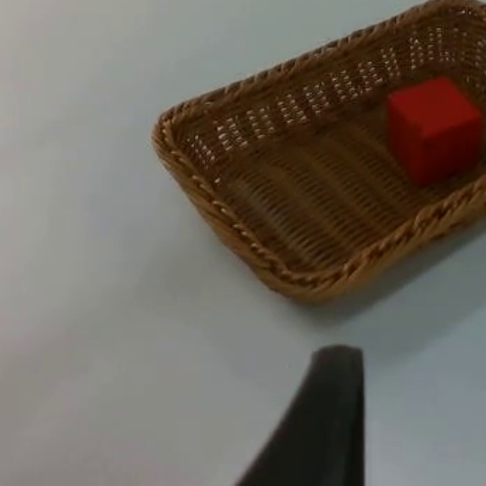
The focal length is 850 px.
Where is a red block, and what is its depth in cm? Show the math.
Position in the image: (434, 121)
Edge pixels: (418, 84), (451, 174)
Apparent size = sqrt((451 - 418)**2 + (174 - 84)**2) = 96 px
True size ~ 6.7 cm
Depth = focal length * true size / apparent size = 850 * 6.7 / 96 = 59.3 cm
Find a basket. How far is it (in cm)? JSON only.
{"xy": [278, 155], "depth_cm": 62.8}
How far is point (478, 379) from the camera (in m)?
0.506
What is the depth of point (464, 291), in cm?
55.3
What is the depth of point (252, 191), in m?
0.601
